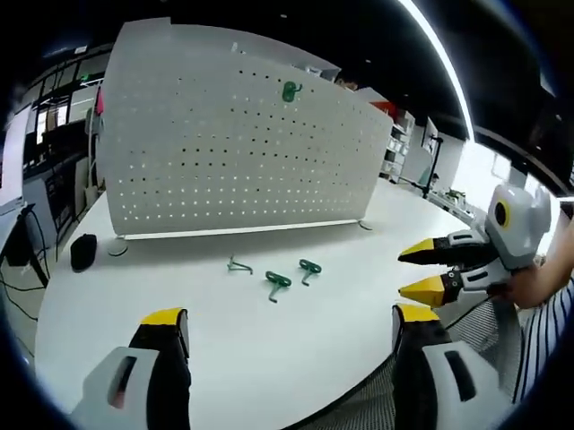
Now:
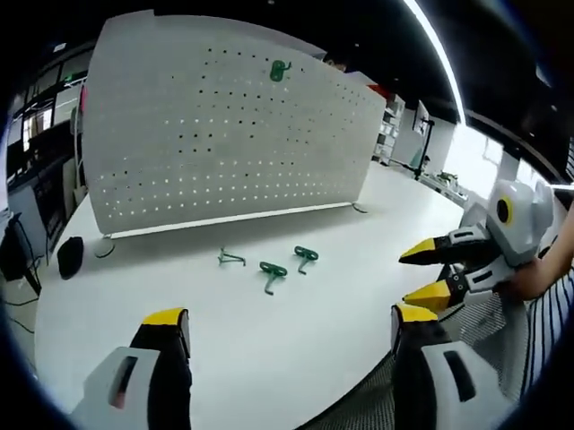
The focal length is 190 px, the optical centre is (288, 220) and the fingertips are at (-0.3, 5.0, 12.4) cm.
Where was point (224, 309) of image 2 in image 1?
[230, 313]
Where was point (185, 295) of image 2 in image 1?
[193, 298]
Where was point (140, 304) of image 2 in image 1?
[148, 303]
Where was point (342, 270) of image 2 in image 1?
[344, 283]
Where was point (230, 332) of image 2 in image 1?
[234, 335]
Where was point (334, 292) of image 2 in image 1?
[335, 304]
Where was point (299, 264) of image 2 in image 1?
[303, 276]
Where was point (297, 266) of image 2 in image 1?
[301, 278]
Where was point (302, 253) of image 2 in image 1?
[306, 266]
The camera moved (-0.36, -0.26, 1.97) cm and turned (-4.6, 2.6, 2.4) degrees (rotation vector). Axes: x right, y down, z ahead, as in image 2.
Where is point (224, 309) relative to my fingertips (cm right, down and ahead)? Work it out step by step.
Same point in image 1: (230, 313)
Lens distortion: too large to triangulate
Estimated depth ≈ 21.7 cm
Right of the camera ≈ -8.3 cm
Down from the camera ≈ 11.5 cm
Offset = (right, down, depth) - fingertips = (-8.3, 11.5, 21.7) - (-0.3, 5.0, 12.4) = (-8.0, 6.5, 9.3) cm
Between the fingers? no
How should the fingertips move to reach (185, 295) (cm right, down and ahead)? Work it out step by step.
Same point in image 1: (193, 298)
Lens distortion: too large to triangulate
Estimated depth ≈ 21.8 cm
Right of the camera ≈ -14.1 cm
Down from the camera ≈ 10.2 cm
Offset = (right, down, depth) - fingertips = (-14.1, 10.2, 21.8) - (-0.3, 5.0, 12.4) = (-13.8, 5.2, 9.4) cm
Between the fingers? no
